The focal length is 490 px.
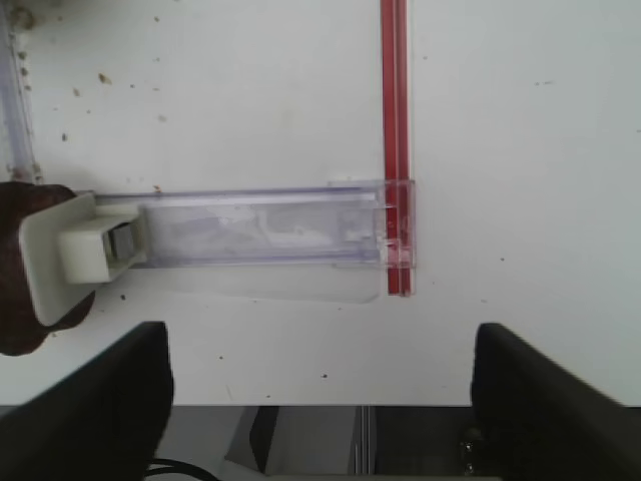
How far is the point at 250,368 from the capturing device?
0.23 metres

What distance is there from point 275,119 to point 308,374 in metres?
0.12

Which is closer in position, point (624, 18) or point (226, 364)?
point (624, 18)

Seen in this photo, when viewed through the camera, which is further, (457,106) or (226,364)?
(226,364)

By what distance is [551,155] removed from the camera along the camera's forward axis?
0.20 m

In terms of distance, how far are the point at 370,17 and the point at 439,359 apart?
0.15m

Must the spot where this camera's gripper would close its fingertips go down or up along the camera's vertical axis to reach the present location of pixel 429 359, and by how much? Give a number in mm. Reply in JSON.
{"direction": "down", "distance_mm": 29}

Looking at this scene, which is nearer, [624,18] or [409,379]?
[624,18]

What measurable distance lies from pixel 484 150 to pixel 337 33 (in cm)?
7.6

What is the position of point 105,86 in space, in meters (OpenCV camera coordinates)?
(-0.091, -0.058, 0.207)

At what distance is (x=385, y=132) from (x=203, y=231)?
0.09 meters

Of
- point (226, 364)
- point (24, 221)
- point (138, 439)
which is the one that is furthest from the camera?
point (226, 364)

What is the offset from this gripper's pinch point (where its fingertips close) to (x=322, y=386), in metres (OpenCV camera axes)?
(-0.001, 0.043, 0.114)

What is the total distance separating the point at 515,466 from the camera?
97 millimetres

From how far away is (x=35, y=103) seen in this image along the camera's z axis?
0.690 feet

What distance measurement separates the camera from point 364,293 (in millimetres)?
220

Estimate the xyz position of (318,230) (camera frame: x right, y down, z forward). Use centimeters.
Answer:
(-0.2, 0.2, 21.4)

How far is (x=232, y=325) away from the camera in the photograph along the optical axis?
0.750ft

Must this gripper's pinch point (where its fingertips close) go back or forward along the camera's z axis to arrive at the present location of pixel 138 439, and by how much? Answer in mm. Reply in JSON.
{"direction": "back", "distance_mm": 18}

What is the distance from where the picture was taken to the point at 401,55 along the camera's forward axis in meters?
0.20

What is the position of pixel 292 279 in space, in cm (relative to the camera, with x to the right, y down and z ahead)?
(-1.4, 2.4, 22.1)

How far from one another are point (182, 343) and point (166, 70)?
0.12m

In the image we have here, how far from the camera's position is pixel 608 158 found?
0.20m

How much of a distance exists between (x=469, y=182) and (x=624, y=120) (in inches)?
2.51

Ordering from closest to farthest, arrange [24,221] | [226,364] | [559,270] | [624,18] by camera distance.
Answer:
[24,221] < [624,18] < [559,270] < [226,364]

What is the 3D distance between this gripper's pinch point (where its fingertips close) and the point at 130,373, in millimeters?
44

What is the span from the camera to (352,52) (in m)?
0.20
